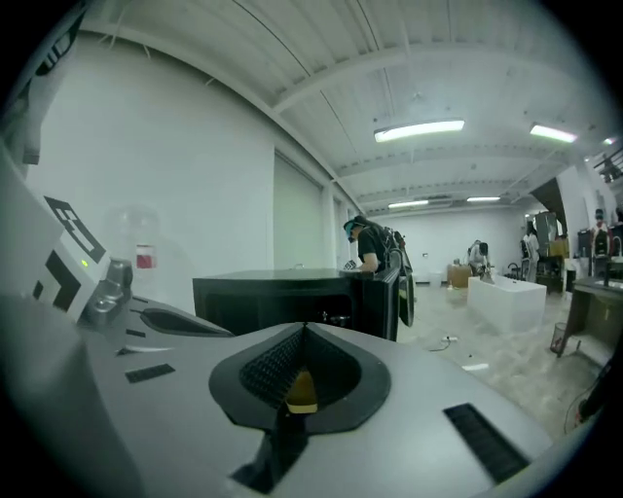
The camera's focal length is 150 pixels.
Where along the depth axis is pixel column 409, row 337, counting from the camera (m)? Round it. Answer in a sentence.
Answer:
Pixel column 409, row 337 sits 1.52 meters from the camera.
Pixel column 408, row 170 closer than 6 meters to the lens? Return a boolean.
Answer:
true
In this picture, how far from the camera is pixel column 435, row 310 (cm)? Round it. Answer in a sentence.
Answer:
Pixel column 435, row 310 sits 210 centimeters from the camera.
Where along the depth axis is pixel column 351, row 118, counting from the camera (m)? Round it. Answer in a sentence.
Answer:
Pixel column 351, row 118 is at a depth of 1.45 meters.
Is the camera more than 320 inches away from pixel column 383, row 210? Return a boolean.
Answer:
false
